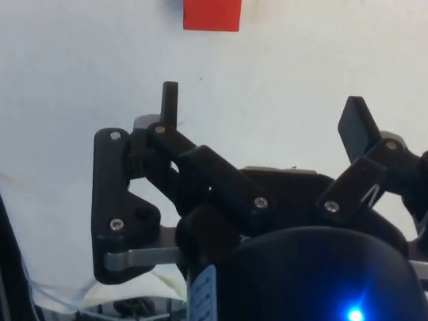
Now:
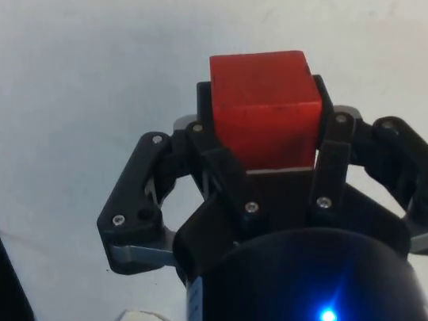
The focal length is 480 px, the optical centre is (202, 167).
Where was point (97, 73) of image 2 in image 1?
[104, 43]
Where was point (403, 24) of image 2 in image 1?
[371, 13]
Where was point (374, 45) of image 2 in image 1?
[347, 29]
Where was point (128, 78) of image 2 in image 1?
[131, 49]
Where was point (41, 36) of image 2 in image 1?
[55, 7]
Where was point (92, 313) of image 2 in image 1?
[81, 263]
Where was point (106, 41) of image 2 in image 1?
[114, 15]
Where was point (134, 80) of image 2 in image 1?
[136, 51]
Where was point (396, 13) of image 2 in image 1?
[367, 2]
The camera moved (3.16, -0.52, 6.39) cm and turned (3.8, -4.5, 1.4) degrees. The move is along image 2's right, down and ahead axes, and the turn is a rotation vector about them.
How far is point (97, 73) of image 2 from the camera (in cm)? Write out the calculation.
Same point in image 1: (104, 43)
Lens distortion: small
With the camera's turn undone = (104, 43) rotated by (-3.8, 4.5, -1.4) degrees = (141, 80)
Parallax in x = 141 - 97 = 44 px
Pixels from centre = 141 - 202 = -61 px
Depth = (focal length * move right - pixels from centre * move ahead) / parallax = (480 * 3.16 - (-61) * 6.39) / 44 = (1516.8 - (-389.79)) / 44 = 1906.59 / 44 = 43.3 cm
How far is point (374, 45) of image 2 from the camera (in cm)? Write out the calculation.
Same point in image 1: (347, 29)
Lens distortion: small
With the camera's turn undone = (347, 29) rotated by (-3.8, 4.5, -1.4) degrees = (383, 56)
Parallax in y = 56 - 45 = 11 px
Pixels from centre = 56 - 167 = -111 px
Depth = (focal length * move down - pixels from centre * move ahead) / parallax = (480 * (-0.52) - (-111) * 6.39) / 11 = (-249.6 - (-709.29)) / 11 = 459.69 / 11 = 41.8 cm
